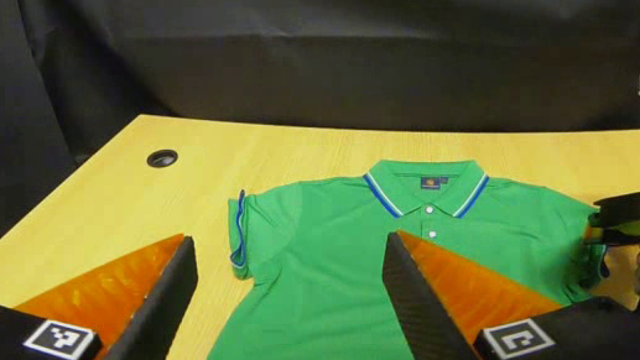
distance camera pixel (331, 6)
Use cm.
About 53.5 cm
i need the depth for pixel (558, 41)
Use cm.
About 50.1 cm
For this image, determine the depth of pixel (254, 64). Use cm.
About 61.5 cm
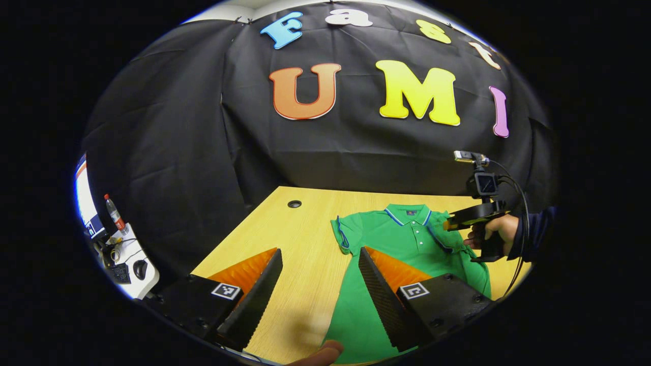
distance camera pixel (292, 268)
Use cm.
About 32.6 cm
i need the depth for pixel (392, 233)
Use cm.
About 41.8 cm
For this image, determine the depth of pixel (301, 126). Use cm.
About 59.8 cm
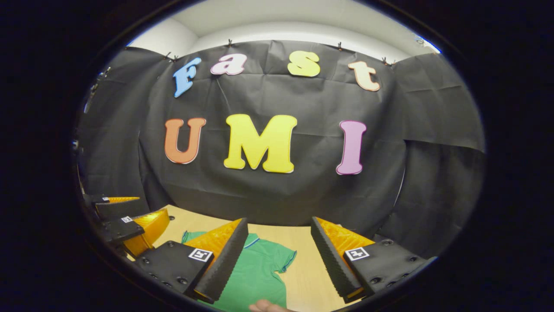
distance camera pixel (214, 153)
Use cm.
About 67.9 cm
i need the depth for pixel (395, 137)
Use cm.
About 62.4 cm
For this image, determine the depth of pixel (338, 218). Use cm.
About 70.9 cm
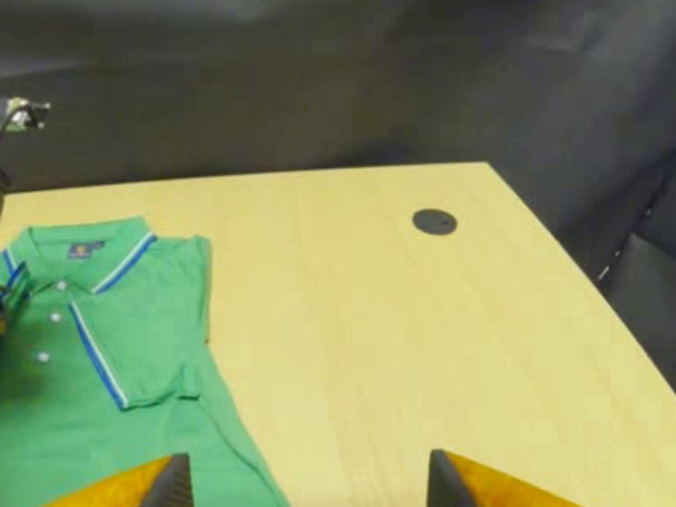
distance camera pixel (493, 153)
Use cm.
About 75.0 cm
i need the depth for pixel (122, 162)
Use cm.
About 64.5 cm
For this image, determine the depth of pixel (140, 483). Use cm.
About 12.2 cm
